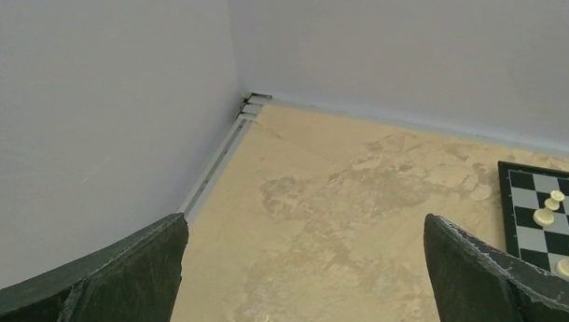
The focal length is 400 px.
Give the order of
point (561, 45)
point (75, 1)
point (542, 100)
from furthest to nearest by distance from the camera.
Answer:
point (542, 100)
point (561, 45)
point (75, 1)

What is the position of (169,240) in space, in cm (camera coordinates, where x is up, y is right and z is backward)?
(-2.6, -3.7, -13.4)

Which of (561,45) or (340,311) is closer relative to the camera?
(340,311)

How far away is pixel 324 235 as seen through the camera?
548 mm

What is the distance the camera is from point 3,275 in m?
0.39

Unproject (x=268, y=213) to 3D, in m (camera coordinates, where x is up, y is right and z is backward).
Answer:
(-0.075, -0.022, -0.581)

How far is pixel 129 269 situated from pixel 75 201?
1.289 feet

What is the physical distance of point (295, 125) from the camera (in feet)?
2.35

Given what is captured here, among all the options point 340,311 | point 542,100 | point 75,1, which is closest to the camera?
point 75,1

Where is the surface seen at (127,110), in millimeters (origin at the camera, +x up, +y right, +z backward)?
(61, -187, -503)

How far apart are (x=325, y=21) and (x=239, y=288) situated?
1.383 feet

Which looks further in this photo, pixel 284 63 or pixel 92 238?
pixel 284 63

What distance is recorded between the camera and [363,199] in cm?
58.7

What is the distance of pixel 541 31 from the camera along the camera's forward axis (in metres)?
0.53

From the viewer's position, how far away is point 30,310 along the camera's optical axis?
7.4 cm

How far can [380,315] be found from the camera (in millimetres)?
464

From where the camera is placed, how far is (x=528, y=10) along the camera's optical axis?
0.52m

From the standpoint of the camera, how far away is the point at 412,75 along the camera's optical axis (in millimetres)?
649

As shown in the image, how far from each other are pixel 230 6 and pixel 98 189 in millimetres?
371

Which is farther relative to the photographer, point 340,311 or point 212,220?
point 212,220

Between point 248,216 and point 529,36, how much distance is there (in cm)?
48.0

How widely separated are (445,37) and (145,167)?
1.554ft

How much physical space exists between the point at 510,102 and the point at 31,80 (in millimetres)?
642
